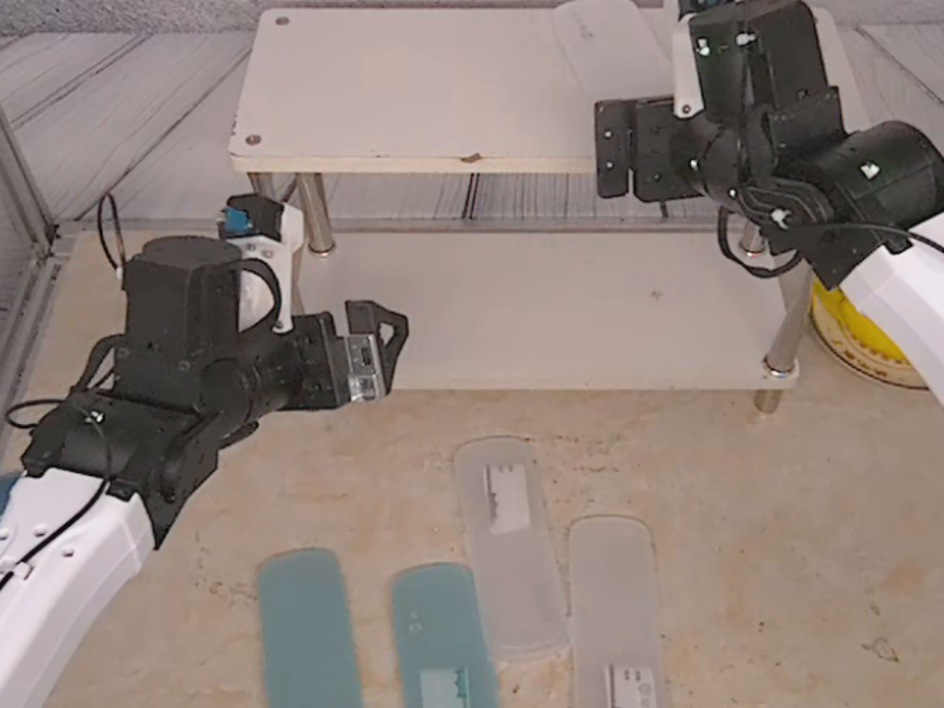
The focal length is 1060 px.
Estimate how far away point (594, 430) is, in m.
1.060
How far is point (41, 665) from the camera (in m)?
0.474
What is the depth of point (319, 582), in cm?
95.3
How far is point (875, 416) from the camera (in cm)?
106.9
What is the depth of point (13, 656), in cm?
45.9
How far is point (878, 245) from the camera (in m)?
0.521
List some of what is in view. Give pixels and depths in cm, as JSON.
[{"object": "teal pencil case labelled", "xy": [450, 679], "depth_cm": 87.6}]
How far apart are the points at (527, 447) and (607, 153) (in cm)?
40.8
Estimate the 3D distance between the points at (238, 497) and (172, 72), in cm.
45.2
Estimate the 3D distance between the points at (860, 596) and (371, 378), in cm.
51.5
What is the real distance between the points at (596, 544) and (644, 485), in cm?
8.4
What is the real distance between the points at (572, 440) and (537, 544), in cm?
12.2
